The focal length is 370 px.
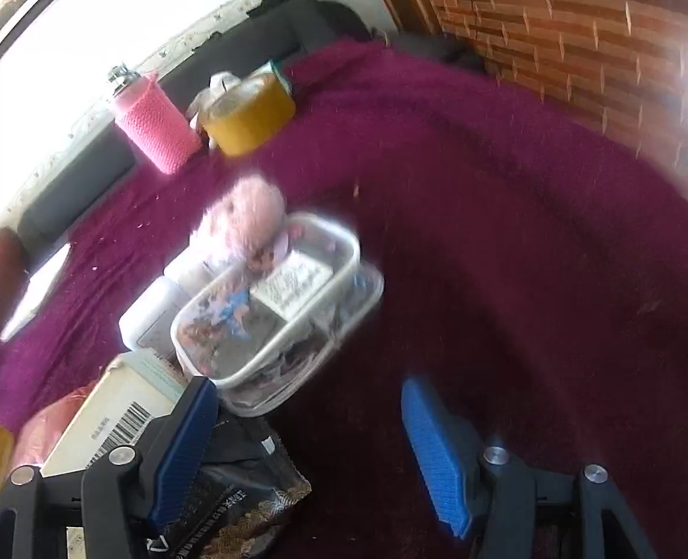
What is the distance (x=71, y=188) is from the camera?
1.229 metres

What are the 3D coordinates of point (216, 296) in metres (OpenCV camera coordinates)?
(-0.061, 0.008, 0.168)

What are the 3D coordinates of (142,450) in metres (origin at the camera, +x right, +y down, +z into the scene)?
(-0.049, 0.043, 0.073)

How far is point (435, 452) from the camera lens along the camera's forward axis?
83 millimetres

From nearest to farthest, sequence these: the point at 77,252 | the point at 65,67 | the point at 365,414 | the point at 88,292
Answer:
the point at 365,414 < the point at 88,292 < the point at 77,252 < the point at 65,67

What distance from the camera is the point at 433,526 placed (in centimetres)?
9.7

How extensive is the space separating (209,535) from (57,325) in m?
0.398

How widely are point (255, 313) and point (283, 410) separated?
44 millimetres

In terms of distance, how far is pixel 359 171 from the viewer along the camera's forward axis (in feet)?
0.804

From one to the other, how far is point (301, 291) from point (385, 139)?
6.30 inches

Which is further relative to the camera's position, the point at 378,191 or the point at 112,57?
the point at 112,57

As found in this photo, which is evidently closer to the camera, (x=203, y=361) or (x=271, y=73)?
(x=203, y=361)

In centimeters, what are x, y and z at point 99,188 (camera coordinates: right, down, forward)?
(-102.5, -39.8, 126.0)

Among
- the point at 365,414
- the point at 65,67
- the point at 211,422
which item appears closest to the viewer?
the point at 211,422

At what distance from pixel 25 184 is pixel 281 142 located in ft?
5.976

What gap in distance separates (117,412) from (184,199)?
0.313m

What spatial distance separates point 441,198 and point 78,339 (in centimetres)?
35.1

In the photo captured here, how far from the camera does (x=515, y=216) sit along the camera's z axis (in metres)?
0.162

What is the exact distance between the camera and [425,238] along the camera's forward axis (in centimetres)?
17.9

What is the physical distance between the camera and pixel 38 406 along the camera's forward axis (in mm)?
257

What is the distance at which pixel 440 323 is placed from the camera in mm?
146

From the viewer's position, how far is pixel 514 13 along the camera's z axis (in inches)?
24.38

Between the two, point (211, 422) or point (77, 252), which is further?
point (77, 252)
